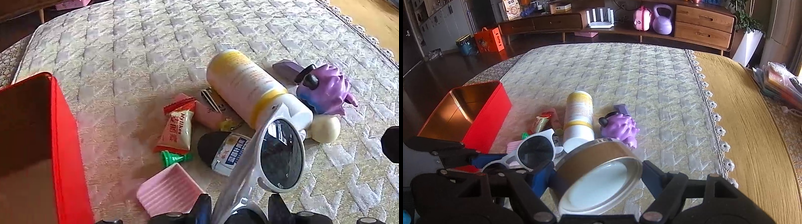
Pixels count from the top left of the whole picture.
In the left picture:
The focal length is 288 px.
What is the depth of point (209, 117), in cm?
25.0
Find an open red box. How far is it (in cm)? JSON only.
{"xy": [13, 145], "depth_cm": 22.5}
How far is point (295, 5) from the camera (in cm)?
45.1
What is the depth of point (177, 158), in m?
0.224
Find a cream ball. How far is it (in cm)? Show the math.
Pixel: (326, 128)
Edge pixels: (324, 114), (324, 143)
Size in the image = 143 − 114 = 29 px
Physical size ≈ 2.4 cm
Depth = focal length × physical size ÷ size in the image = 288 × 2.4 ÷ 29 = 23.8 cm
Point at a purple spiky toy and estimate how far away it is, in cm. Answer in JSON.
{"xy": [327, 92], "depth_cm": 23.9}
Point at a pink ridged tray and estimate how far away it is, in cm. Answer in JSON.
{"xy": [171, 193], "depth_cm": 20.9}
